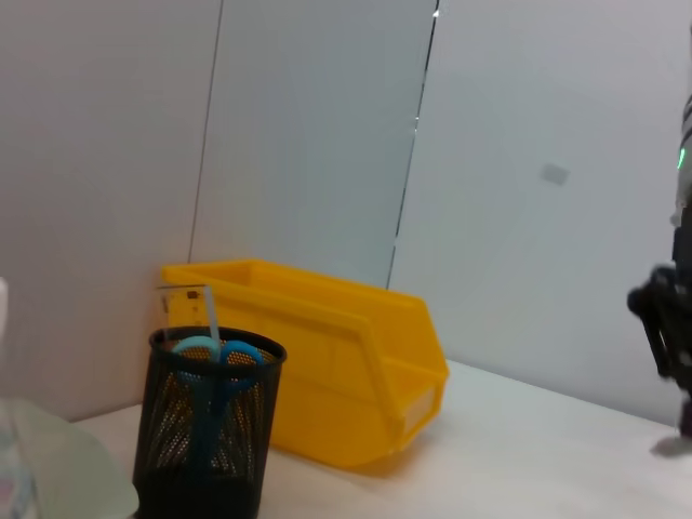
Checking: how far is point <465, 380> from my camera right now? 805 mm
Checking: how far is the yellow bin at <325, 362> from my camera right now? 483 mm
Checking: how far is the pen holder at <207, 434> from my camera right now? 371 mm
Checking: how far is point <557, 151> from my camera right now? 822 mm
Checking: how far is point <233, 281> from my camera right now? 620 mm
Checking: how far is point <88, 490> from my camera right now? 325 mm
